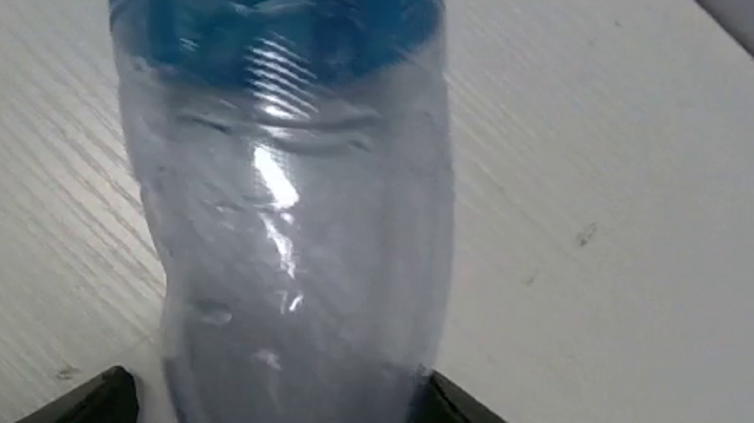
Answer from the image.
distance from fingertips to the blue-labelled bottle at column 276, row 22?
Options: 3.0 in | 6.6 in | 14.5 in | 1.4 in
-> 3.0 in
